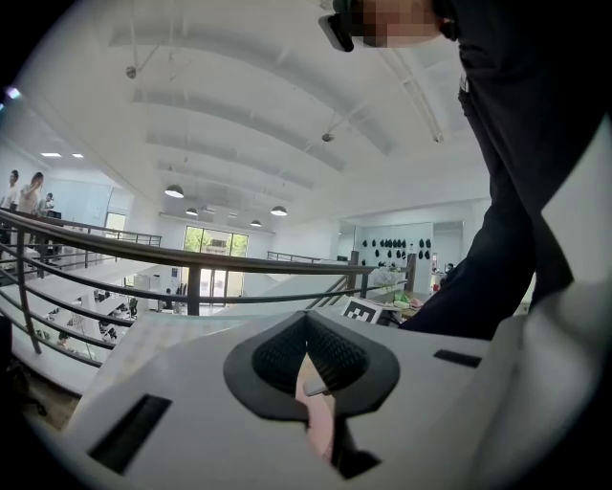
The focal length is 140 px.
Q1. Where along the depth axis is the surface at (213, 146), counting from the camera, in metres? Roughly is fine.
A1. 3.29 metres or so.

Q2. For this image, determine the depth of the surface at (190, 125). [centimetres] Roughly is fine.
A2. Roughly 239 centimetres from the viewpoint.

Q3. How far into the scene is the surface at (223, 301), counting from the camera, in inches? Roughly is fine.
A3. The surface at (223, 301) sits about 27 inches away.

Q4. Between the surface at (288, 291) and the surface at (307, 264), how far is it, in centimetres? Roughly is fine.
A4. roughly 179 centimetres

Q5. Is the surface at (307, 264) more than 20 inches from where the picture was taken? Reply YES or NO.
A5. YES

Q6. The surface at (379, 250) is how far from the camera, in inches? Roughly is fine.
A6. Approximately 192 inches.

